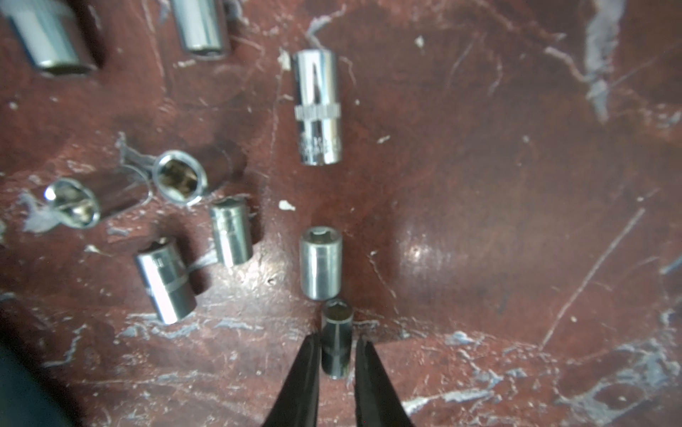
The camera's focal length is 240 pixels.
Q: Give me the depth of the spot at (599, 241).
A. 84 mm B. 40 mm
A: A.
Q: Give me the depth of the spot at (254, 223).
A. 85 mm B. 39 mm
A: A.
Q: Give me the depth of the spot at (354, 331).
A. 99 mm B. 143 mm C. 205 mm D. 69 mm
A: A.
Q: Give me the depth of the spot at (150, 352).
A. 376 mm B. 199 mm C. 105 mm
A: C.
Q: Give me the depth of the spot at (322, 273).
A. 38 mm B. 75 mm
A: B.
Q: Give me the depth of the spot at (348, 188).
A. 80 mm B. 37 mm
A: A.
